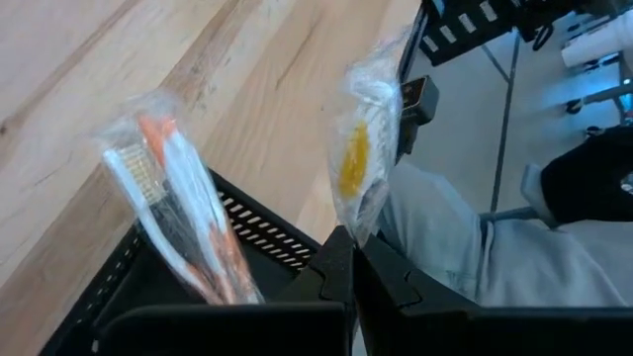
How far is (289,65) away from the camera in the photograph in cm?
28.9

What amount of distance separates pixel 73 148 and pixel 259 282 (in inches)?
5.76

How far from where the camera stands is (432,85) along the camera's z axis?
32.6 cm

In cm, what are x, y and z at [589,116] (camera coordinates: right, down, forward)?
(287.1, -69.0, 335.8)

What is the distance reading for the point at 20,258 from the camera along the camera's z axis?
166mm

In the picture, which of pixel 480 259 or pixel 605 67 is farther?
pixel 605 67

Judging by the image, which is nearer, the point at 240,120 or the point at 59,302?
the point at 59,302

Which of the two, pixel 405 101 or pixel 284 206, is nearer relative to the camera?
pixel 284 206

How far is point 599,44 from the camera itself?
3284 millimetres

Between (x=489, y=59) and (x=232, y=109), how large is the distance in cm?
272.9

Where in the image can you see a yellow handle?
(358, 159)

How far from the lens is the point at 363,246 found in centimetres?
8.9

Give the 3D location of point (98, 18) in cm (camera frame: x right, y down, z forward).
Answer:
(-14.2, -10.5, 20.4)

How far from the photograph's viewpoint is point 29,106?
0.177 m

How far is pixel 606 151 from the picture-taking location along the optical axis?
0.605 meters

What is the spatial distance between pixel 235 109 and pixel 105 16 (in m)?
0.101

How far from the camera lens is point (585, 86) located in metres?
3.392

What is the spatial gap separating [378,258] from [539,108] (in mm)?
3506
